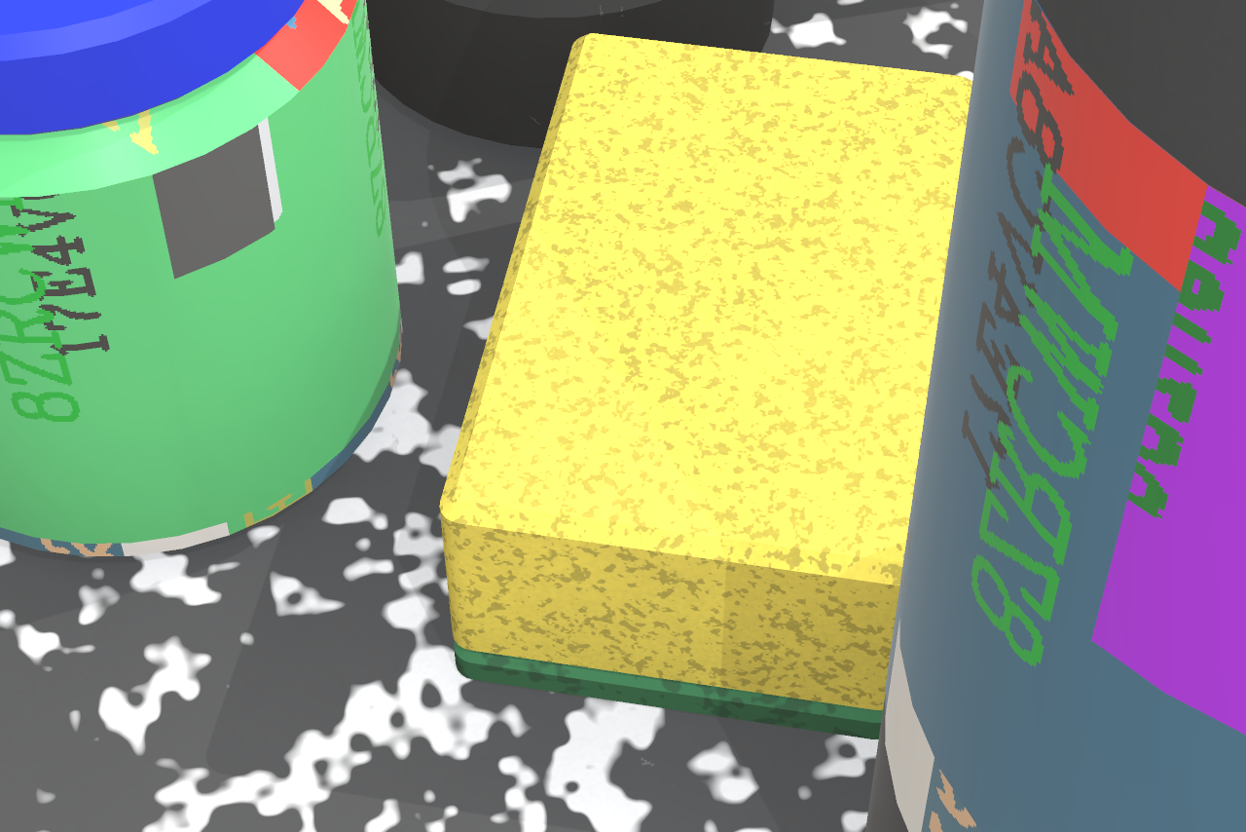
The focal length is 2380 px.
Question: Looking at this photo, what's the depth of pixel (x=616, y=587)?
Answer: Approx. 11.7 inches.

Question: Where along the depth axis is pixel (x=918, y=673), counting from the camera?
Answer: Approx. 9.6 inches.

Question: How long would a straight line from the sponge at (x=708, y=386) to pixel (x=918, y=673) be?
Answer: Approx. 2.8 inches.

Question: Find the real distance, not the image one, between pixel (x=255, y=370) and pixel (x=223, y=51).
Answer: Approx. 2.0 inches.

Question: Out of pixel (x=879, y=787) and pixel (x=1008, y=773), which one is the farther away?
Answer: Pixel (x=879, y=787).

